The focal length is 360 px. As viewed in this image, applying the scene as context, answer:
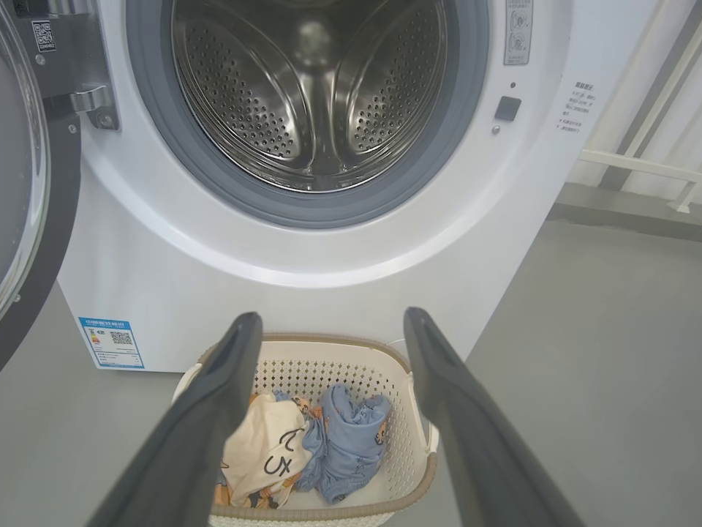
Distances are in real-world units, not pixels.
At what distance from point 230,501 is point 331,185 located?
38.2 cm

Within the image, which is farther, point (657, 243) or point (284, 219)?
point (657, 243)

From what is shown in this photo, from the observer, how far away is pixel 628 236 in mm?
1274

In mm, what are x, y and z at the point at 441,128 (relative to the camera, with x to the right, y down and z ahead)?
(93, -138, 366)

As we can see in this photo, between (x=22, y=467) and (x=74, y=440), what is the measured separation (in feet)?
0.189

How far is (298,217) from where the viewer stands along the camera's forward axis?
1.345ft

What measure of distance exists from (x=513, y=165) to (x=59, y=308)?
0.734m

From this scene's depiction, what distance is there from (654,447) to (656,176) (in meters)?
1.191

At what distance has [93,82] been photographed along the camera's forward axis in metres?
0.283

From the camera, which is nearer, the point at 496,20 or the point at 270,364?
the point at 496,20

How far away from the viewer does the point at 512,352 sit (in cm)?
72.1

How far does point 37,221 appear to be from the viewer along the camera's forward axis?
0.258 metres

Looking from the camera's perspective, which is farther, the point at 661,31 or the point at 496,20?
the point at 661,31

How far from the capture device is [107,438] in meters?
0.459

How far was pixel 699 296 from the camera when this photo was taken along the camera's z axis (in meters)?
1.024

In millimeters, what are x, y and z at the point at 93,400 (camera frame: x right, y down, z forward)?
(-362, 194, 492)

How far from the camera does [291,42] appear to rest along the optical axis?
0.547 metres

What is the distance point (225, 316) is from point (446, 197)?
315 millimetres

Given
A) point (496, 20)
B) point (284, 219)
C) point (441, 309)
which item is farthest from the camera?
point (441, 309)

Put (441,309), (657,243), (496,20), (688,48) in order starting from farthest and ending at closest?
(657,243)
(688,48)
(441,309)
(496,20)

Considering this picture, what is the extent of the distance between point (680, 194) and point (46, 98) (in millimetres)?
1831

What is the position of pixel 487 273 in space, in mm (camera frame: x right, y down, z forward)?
(176, 13, 468)

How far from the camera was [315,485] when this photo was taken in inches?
17.75
